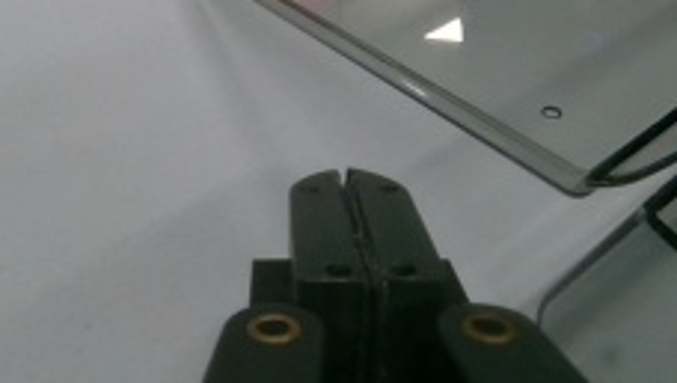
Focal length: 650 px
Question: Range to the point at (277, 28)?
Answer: 154 millimetres

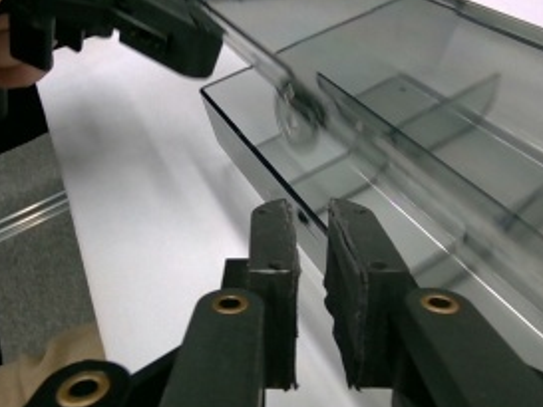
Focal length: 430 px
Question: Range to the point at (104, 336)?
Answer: 172 millimetres

